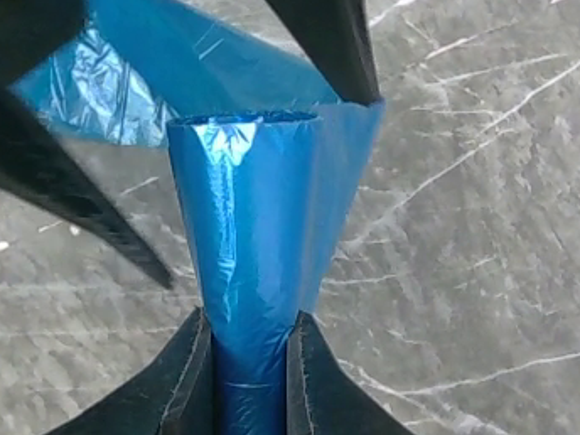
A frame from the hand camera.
- Estimate depth: the roll seen at (248, 204). I need it in cm. Just the number.
= 11.8
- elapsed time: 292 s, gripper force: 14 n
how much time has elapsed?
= 292 s have elapsed.
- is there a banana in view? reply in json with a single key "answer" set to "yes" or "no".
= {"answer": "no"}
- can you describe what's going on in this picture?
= a dark gripper is holding a shiny blue roll of thin film, with a loose sheet of it trailing off to the side. behind it is a grey surface with white veins, like marble. a couple of dark, blurry pointed shapes also reach in from the upper left.
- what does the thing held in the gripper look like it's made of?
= it looks like thin, shiny plastic film.
- Distance from the spot at (39, 393) to the roll seen at (248, 204) in cm? Just the number.
= 34.2
